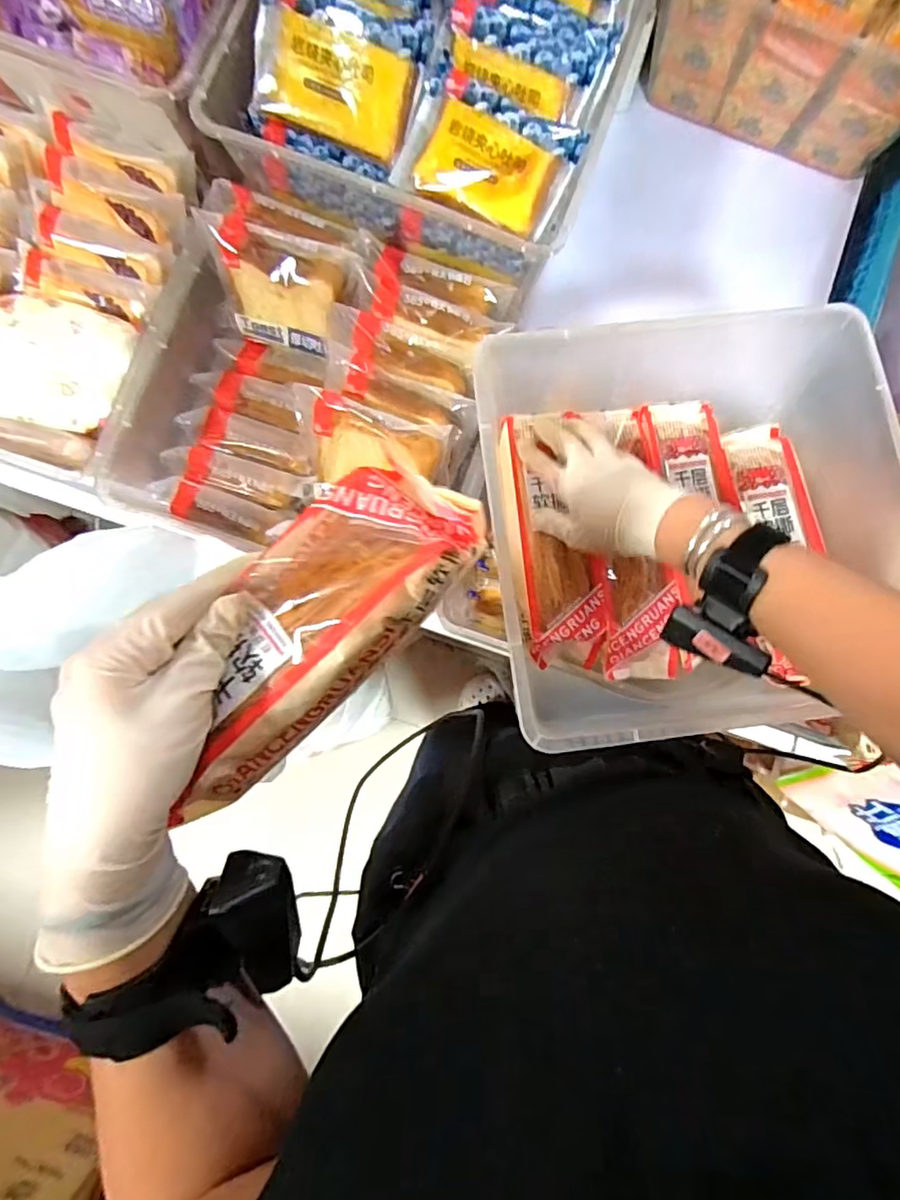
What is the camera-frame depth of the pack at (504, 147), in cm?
47.3
